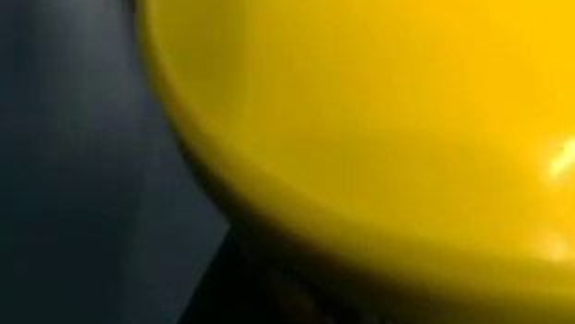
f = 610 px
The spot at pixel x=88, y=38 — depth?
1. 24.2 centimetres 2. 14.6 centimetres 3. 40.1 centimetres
3
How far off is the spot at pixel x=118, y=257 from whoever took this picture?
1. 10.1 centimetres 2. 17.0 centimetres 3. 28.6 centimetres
3
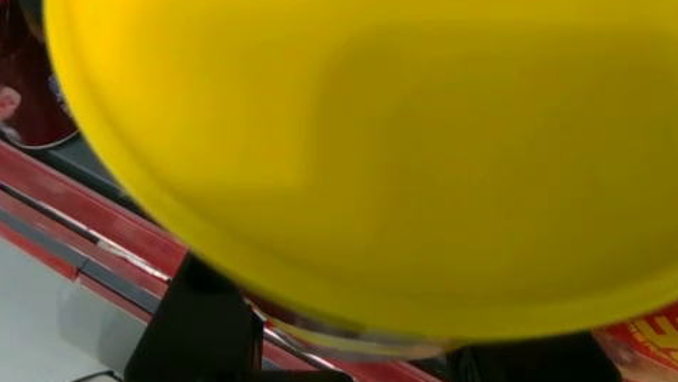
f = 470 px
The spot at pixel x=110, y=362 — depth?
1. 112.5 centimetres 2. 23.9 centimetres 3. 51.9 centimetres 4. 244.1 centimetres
1
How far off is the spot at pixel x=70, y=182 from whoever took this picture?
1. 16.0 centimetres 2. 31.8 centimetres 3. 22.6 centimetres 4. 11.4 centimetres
2
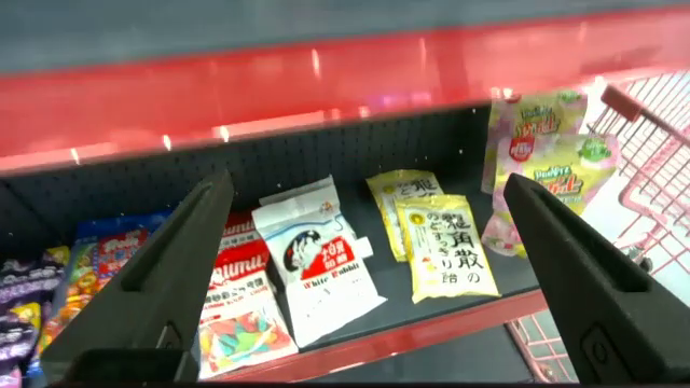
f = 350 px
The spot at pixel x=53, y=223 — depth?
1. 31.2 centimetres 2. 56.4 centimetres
2
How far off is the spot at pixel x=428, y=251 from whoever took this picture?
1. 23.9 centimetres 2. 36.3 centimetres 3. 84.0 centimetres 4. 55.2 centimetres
4
